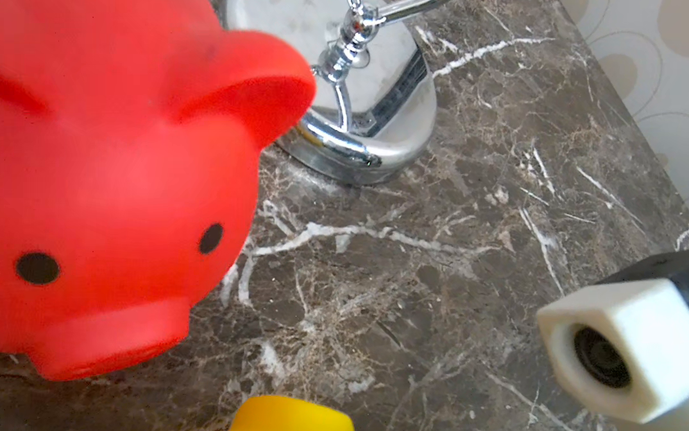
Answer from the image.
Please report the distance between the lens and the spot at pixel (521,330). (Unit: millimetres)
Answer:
280
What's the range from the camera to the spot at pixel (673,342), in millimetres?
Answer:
124
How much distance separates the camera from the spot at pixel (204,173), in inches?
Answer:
3.5
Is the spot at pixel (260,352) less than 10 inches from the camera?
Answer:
yes
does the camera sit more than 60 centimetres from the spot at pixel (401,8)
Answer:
no
